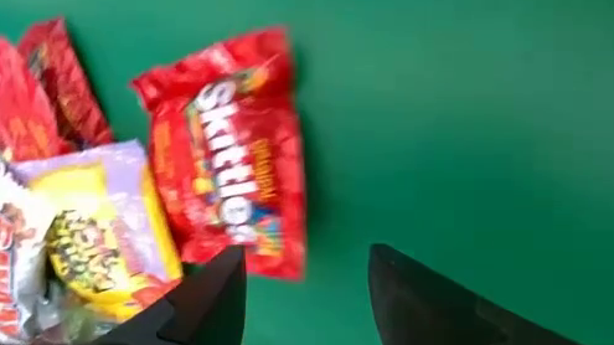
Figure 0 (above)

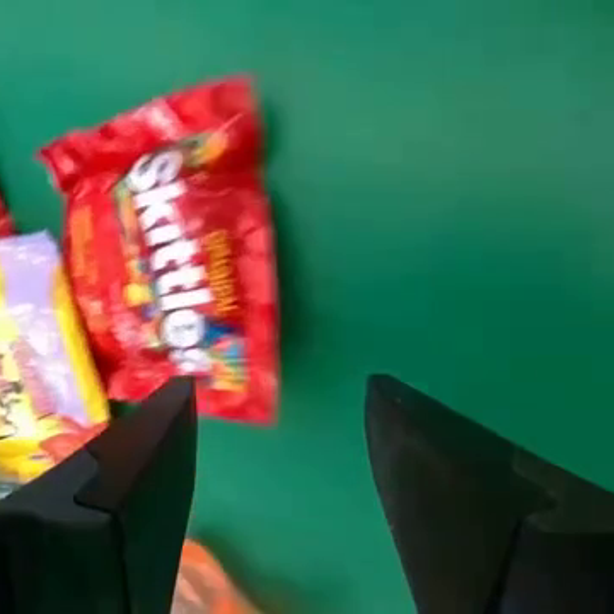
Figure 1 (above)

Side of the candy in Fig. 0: left.
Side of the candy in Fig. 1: left.
